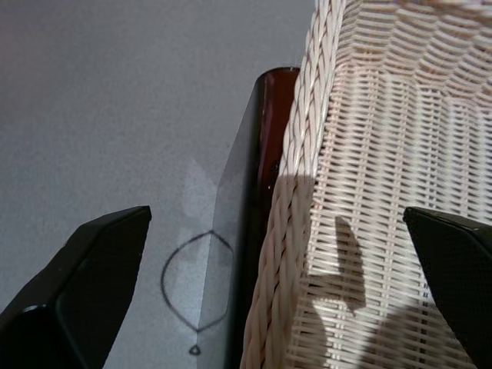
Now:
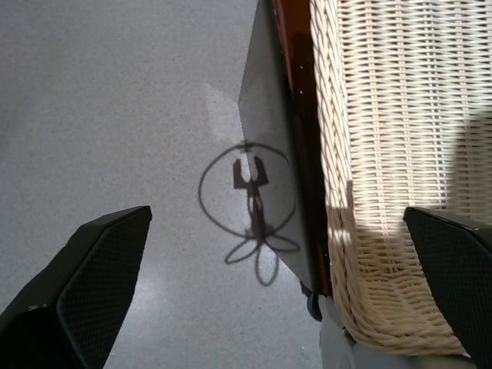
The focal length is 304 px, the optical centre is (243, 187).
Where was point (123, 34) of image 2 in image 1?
[129, 88]
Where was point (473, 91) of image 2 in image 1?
hidden
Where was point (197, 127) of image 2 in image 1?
[167, 199]
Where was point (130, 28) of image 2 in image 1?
[138, 84]
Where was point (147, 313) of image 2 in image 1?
out of view
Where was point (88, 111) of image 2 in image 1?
[62, 146]
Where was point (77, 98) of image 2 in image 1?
[57, 130]
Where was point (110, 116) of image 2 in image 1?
[82, 158]
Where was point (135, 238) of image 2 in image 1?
on the gripper
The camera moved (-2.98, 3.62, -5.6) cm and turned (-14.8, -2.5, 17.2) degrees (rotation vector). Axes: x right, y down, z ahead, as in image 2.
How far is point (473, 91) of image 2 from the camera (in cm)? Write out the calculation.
Match in image 1: hidden, so can't triangulate
Estimated depth ≈ 23.0 cm
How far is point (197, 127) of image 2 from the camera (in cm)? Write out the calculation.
Match in image 1: (167, 199)
Lens distortion: small
With the camera's turn undone = (167, 199) rotated by (14.8, 2.5, -17.2) degrees = (175, 141)
Disparity in x = 175 - 197 = -22 px
Pixels from centre = 175 - 243 = -68 px
Depth = (focal length × move right - pixels from centre × move ahead) / disparity = (304 × (-2.98) - (-68) × (-5.6)) / (-22) = (-905.92 - 380.8) / (-22) = -1286.72 / (-22) = 58.5 cm
